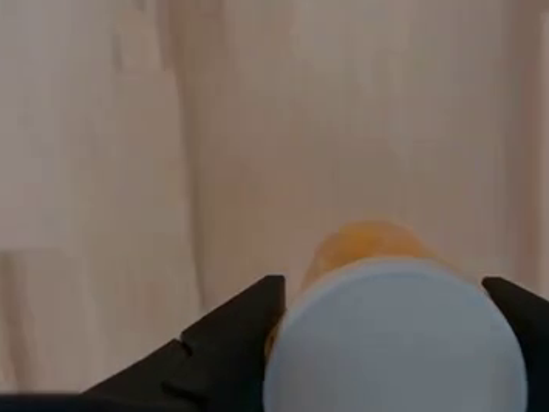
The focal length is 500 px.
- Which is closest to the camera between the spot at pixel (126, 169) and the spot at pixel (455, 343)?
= spot at pixel (455, 343)
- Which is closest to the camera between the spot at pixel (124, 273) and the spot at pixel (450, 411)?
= spot at pixel (450, 411)
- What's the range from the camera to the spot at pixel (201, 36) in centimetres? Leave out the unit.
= 19.0
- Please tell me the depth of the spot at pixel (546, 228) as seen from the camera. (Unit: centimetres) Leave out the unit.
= 18.9
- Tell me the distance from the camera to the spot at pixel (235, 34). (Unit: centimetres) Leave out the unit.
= 18.8
